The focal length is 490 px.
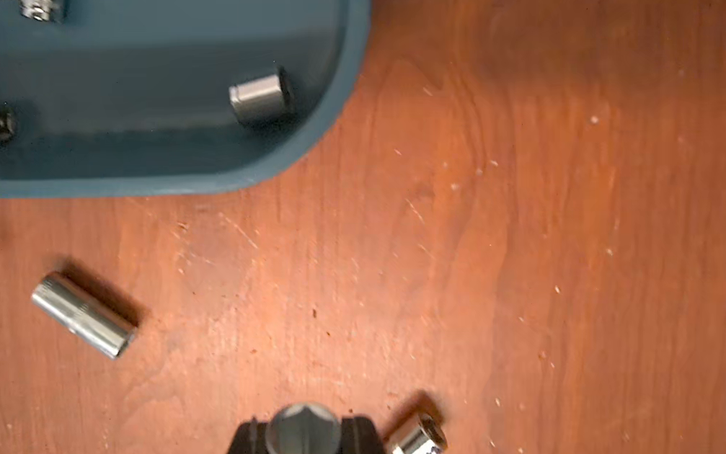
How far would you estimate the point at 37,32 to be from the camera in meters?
0.193

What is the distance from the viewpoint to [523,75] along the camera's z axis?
187 millimetres

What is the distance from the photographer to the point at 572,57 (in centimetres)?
18.4

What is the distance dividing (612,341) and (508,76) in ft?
0.350

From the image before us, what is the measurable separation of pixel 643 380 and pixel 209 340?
183mm

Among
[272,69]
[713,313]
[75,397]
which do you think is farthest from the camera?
[75,397]

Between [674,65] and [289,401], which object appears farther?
[289,401]

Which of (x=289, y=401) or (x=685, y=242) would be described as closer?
(x=685, y=242)

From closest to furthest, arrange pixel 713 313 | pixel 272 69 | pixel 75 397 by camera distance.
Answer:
pixel 272 69 → pixel 713 313 → pixel 75 397

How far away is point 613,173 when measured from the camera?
0.194 m

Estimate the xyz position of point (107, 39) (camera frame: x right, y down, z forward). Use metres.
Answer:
(-0.110, -0.075, 0.192)

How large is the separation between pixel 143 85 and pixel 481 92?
0.140 meters

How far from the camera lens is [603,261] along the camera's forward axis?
7.95 inches

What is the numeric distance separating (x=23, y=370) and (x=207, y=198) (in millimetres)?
135

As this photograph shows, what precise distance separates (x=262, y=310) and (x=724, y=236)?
0.183m

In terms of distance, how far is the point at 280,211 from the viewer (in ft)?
0.678

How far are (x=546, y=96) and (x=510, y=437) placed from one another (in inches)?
5.26

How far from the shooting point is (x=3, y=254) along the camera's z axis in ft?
0.732

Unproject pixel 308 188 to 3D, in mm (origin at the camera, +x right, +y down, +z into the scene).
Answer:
(-24, -16, 203)

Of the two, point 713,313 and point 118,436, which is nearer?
point 713,313

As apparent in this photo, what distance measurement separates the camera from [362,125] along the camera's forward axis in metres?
0.195

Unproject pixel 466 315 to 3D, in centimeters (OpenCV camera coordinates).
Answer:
(4.1, 3.3, 21.1)

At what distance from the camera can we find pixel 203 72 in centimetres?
19.2
